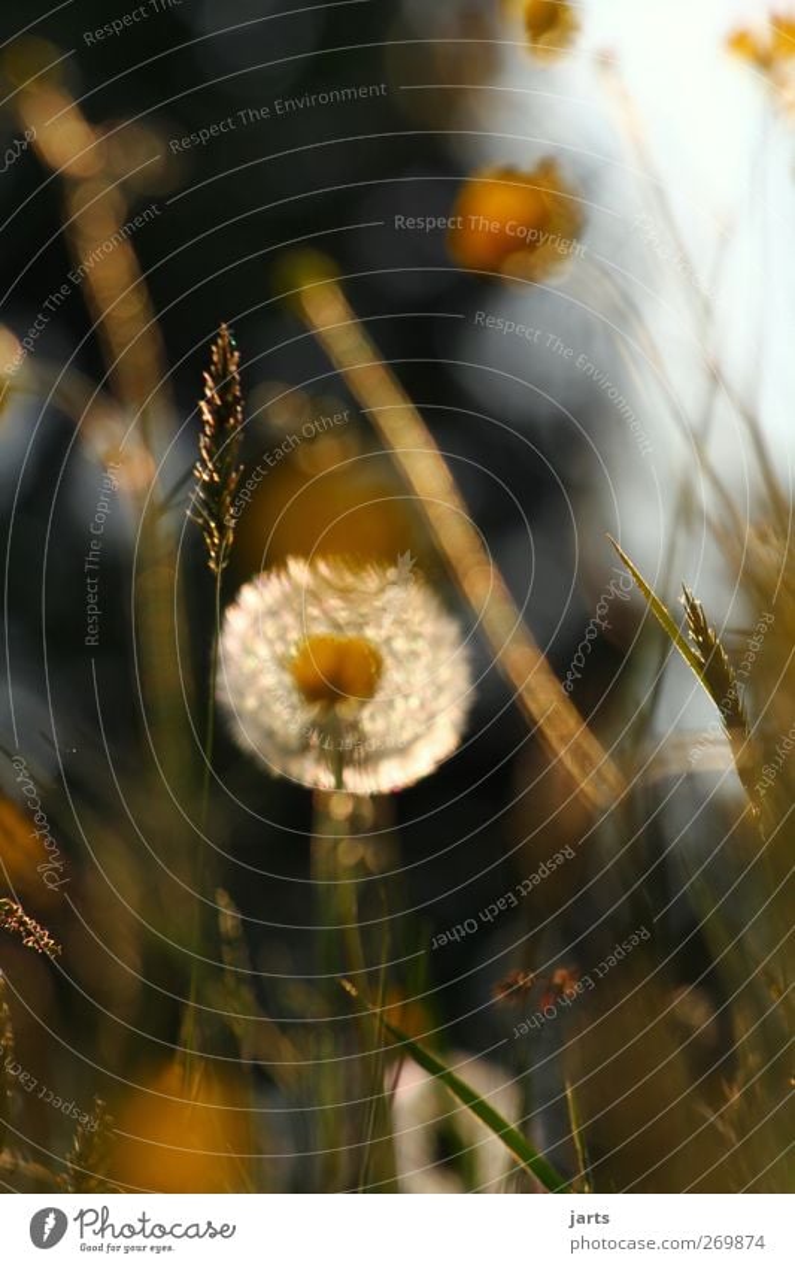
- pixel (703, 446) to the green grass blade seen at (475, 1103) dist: 123 mm.
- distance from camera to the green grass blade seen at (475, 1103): 279 mm.
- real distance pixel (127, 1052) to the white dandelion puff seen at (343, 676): 77 mm.
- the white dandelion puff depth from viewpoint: 325 mm.
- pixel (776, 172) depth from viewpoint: 326 mm.
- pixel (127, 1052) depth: 306 mm.
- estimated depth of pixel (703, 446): 318 mm.
